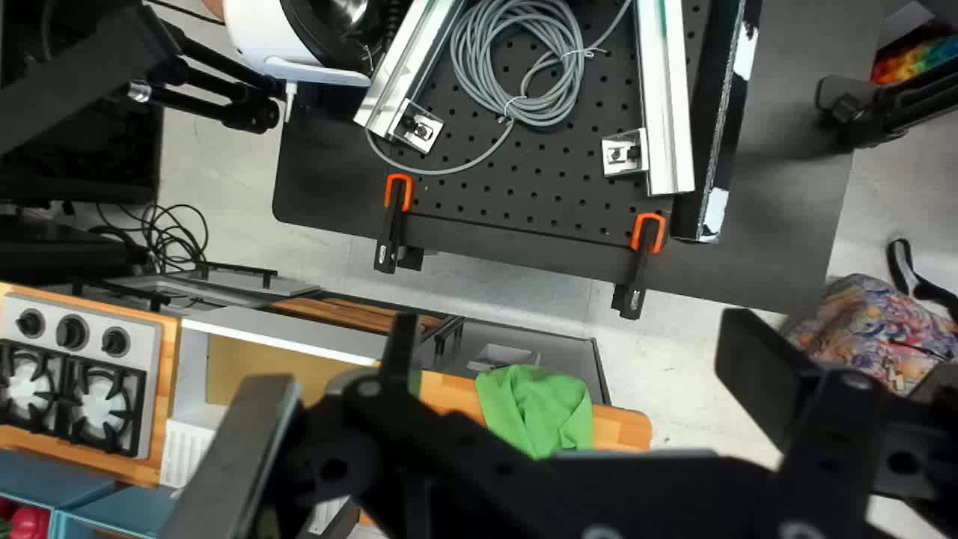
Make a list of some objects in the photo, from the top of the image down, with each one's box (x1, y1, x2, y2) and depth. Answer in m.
1. coiled grey cable: [366, 0, 632, 175], 0.548 m
2. black perforated board: [391, 0, 709, 246], 0.575 m
3. black tripod: [0, 4, 284, 154], 0.369 m
4. black tripod: [816, 57, 958, 148], 0.494 m
5. black orange clamp: [373, 174, 424, 274], 0.598 m
6. black orange clamp: [611, 213, 667, 320], 0.550 m
7. colorful patterned bag: [786, 240, 958, 395], 1.005 m
8. green cloth: [476, 365, 593, 459], 0.738 m
9. blue bin: [0, 450, 115, 539], 0.785 m
10. blue bin: [51, 487, 176, 539], 0.756 m

